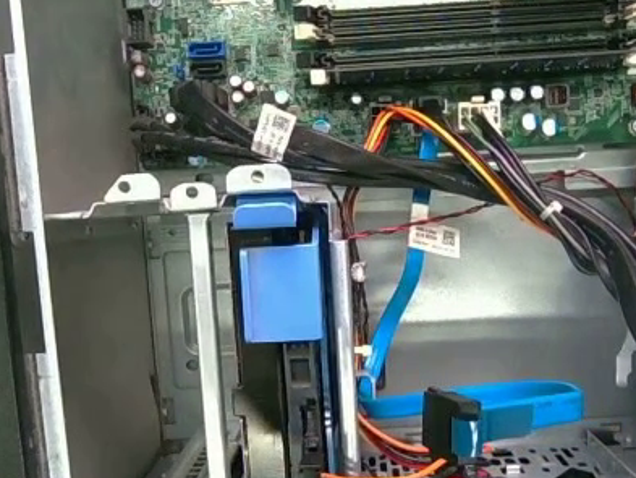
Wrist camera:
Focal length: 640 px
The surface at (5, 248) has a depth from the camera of 16 centimeters.
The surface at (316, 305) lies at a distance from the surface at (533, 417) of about 6 centimeters.
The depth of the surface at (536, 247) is 33 centimeters.
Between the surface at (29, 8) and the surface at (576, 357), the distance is 29 centimeters.
